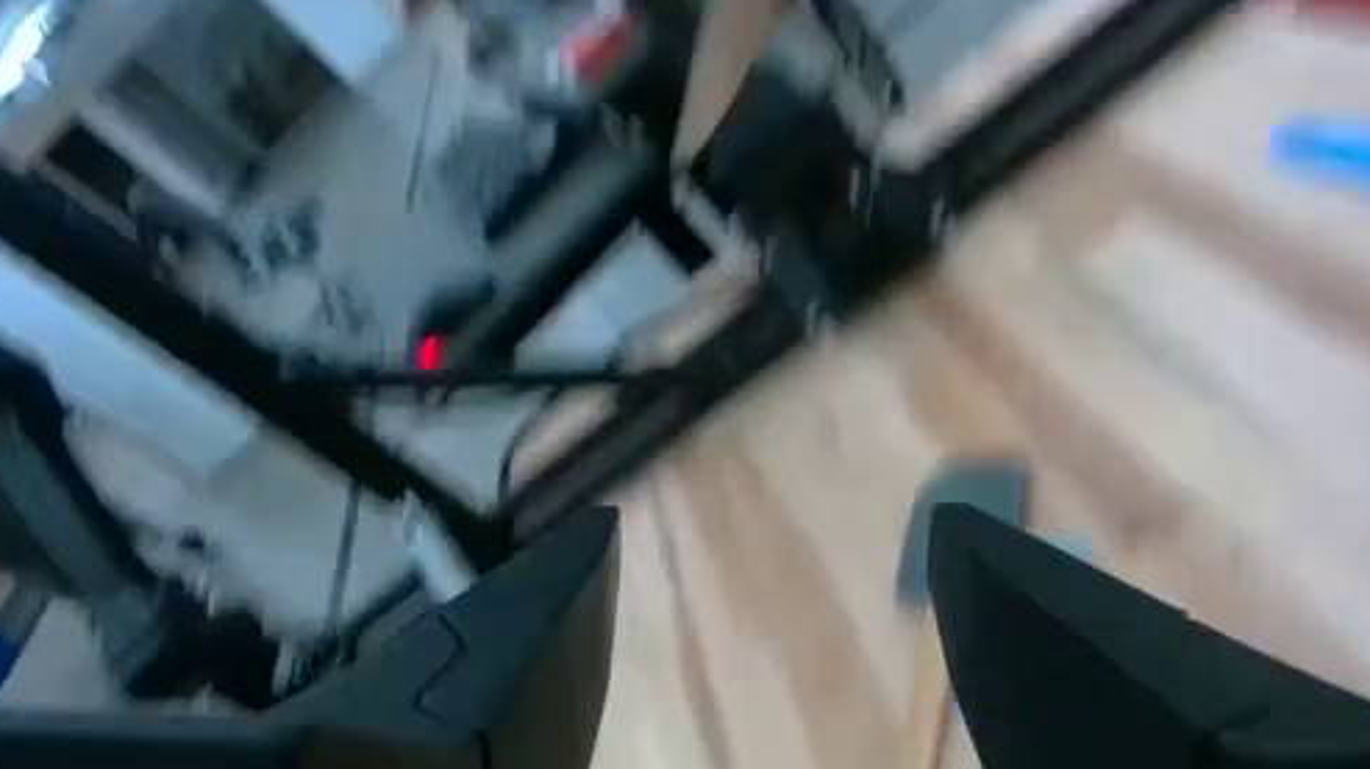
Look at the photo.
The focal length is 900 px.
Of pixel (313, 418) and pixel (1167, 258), pixel (1167, 258) is lower.
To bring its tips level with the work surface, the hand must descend 12.0 inches.
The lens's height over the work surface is 14.9 inches.
